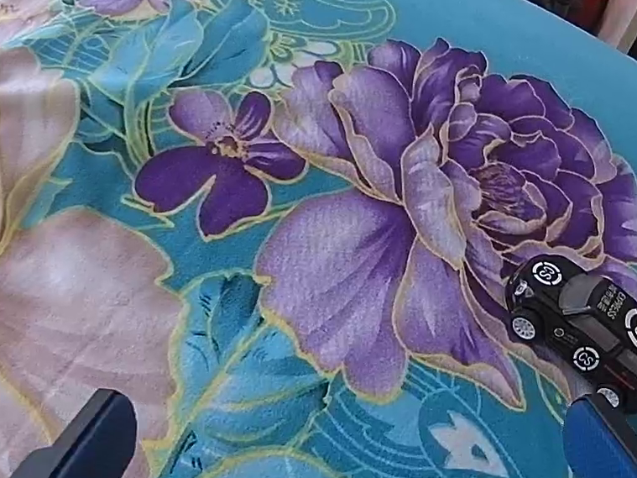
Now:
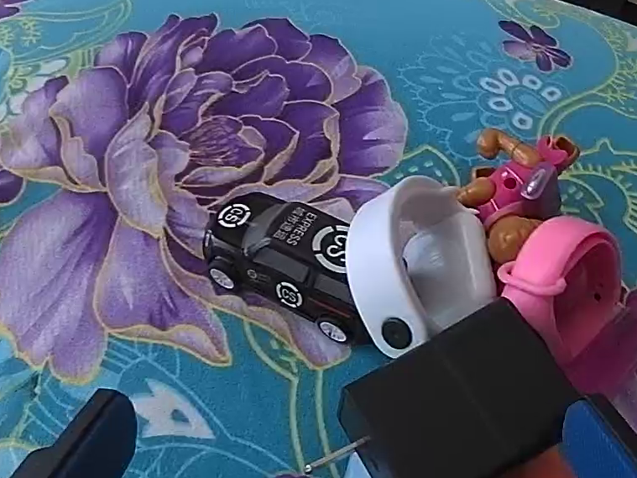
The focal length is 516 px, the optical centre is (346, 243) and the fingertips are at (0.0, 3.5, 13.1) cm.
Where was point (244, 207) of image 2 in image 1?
[555, 268]
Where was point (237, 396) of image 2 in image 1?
[528, 441]
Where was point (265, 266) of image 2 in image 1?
[577, 329]
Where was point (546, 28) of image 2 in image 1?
out of view
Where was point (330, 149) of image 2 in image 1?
[597, 228]
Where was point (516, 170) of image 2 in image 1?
out of view
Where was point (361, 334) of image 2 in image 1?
[636, 406]
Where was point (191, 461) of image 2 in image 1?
out of view
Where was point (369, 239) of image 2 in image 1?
out of view
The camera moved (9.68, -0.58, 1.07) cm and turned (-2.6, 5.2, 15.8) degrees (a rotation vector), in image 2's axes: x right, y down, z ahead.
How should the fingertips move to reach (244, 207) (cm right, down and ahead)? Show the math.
Same point in image 1: (555, 268)
Lens distortion: small
Corrected for the turn = (555, 268) rotated by (2.6, -5.2, -15.8) degrees = (499, 195)
Shift in x = 499 − 244 = 255 px
Pixels from centre = 499 − 346 = 153 px
Depth = (focal length × move right − pixels from centre × move ahead) / shift = (516 × 9.68 − 153 × 1.07) / 255 = (4994.88 − 163.71) / 255 = 4831.17 / 255 = 18.9 cm
Right of the camera = (x − centre x) × depth / focal length = (244 − 346) × 18.9 / 516 = -3.7 cm
Down from the camera = (y − centre y) × depth / focal length = (207 − 243) × 18.9 / 516 = -1.3 cm
Offset = (right, down, depth) − fingertips = (-3.7, -1.3, 18.9) − (0.0, 3.5, 13.1) = (-3.7, -4.8, 5.8) cm
If I closed now, would that point be between the fingertips? no
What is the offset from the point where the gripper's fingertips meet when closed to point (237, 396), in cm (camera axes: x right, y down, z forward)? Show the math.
Same point in image 1: (528, 441)
Lens distortion: too large to triangulate
Depth ≈ 15.5 cm
Right of the camera ≈ -3.4 cm
Down from the camera ≈ 4.8 cm
Offset = (right, down, depth) − fingertips = (-3.4, 4.8, 15.5) − (0.0, 3.5, 13.1) = (-3.4, 1.3, 2.4) cm
If I closed now, would that point be between the fingertips? no
